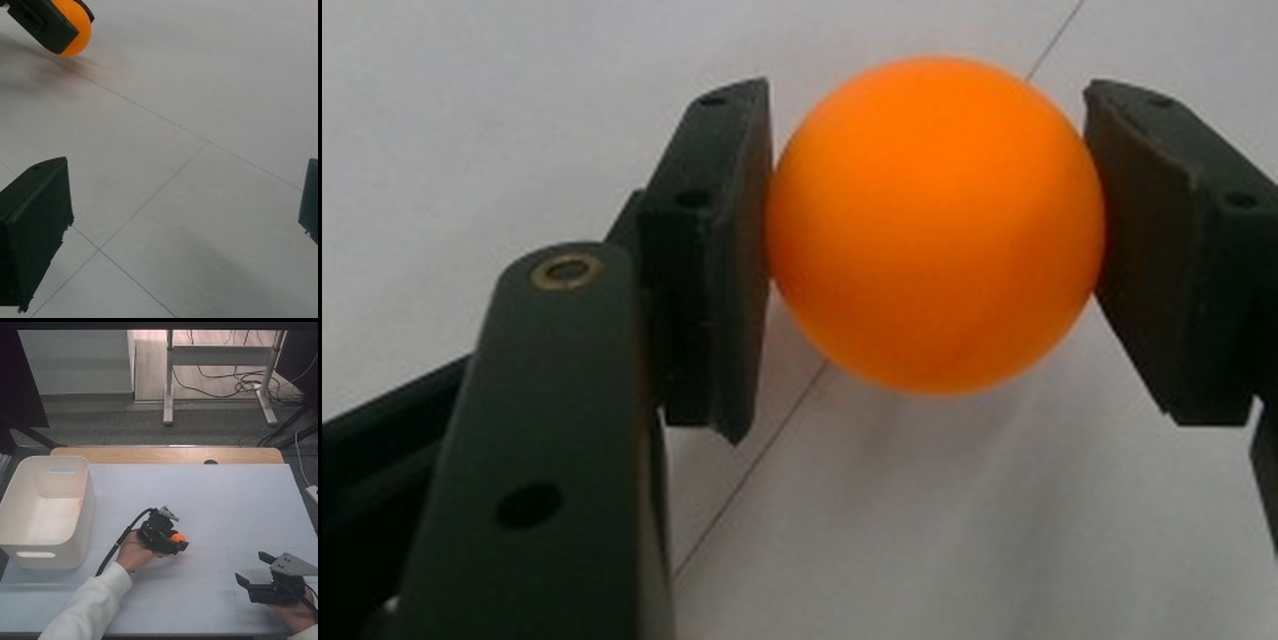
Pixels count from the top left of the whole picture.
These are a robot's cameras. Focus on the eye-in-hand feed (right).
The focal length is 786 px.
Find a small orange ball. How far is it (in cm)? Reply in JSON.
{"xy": [937, 222], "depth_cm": 7.9}
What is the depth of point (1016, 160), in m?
0.081
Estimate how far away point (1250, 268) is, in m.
0.079
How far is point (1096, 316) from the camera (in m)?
0.134
